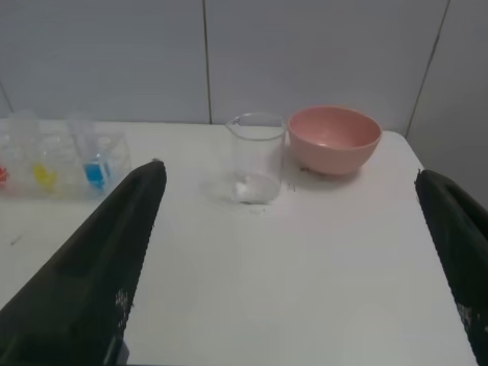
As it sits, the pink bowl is 0.074 m tall.
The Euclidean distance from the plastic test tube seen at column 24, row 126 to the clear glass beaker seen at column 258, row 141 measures 0.303 m.
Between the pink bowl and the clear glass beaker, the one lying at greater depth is the pink bowl.
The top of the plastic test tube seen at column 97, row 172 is 0.120 m above the work surface.
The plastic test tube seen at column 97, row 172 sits 0.464 m from the camera.
